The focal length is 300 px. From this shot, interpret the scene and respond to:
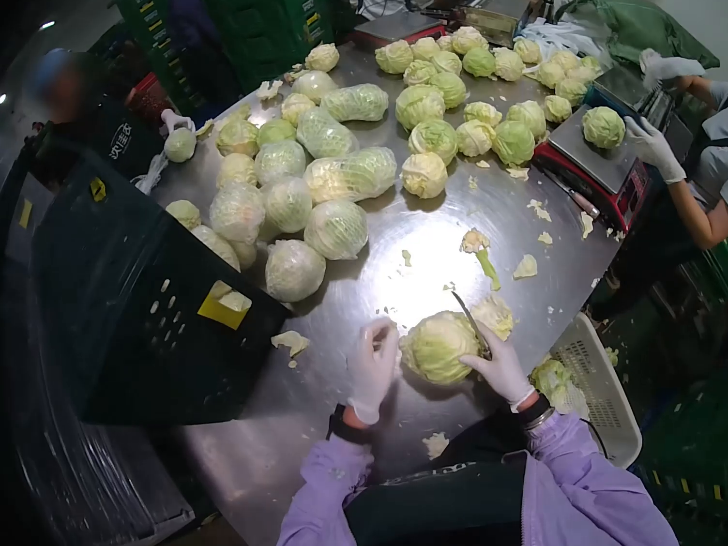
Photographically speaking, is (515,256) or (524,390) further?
(515,256)

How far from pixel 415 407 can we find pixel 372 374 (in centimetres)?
18.7

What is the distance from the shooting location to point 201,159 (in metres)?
0.89

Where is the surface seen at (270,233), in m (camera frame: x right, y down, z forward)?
(-0.223, -0.091, 0.679)

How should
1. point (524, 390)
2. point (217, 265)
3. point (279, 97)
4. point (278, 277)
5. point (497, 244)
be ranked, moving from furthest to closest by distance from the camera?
1. point (279, 97)
2. point (497, 244)
3. point (278, 277)
4. point (217, 265)
5. point (524, 390)

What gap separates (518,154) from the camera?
611 millimetres

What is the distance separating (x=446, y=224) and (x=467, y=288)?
153 millimetres

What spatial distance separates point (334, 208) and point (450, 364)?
13.64 inches

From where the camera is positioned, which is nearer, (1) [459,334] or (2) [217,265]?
(1) [459,334]

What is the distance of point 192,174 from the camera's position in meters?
0.85

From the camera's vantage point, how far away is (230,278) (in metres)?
0.48

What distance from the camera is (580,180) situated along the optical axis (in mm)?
574

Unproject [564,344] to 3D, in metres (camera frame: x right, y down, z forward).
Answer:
(0.694, 0.260, 0.854)

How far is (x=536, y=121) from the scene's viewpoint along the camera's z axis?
23.78 inches

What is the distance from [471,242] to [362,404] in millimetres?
402

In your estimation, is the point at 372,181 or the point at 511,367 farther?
the point at 372,181

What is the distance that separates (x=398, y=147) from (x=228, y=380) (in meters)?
0.75

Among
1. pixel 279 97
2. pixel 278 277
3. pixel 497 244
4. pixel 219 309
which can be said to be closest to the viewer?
pixel 219 309

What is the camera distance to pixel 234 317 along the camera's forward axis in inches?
18.28

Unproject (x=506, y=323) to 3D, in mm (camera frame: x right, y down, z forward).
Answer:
(273, 101, 523)

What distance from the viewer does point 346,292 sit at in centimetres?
63.0

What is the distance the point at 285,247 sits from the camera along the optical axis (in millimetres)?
557

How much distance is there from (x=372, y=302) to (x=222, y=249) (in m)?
0.32
